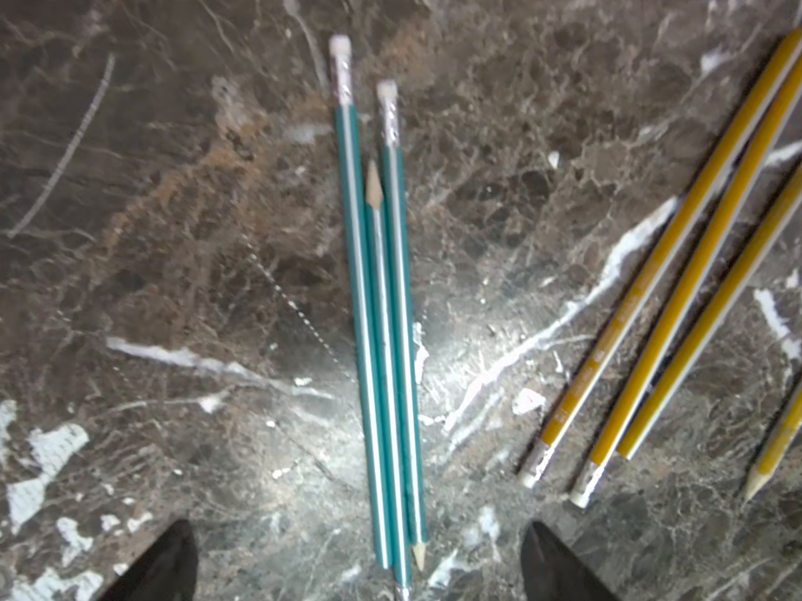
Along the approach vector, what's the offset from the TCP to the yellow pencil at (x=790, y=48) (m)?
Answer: 0.114 metres ahead.
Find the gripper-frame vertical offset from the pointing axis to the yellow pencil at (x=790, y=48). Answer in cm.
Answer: The gripper should go 10.0 centimetres up.
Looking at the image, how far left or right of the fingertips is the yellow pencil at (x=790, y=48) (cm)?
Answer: Roughly 16.0 centimetres to the right.
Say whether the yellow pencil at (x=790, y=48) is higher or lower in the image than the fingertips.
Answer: The yellow pencil at (x=790, y=48) is higher in the image.
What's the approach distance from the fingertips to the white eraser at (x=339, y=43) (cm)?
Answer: 9.4 centimetres more.
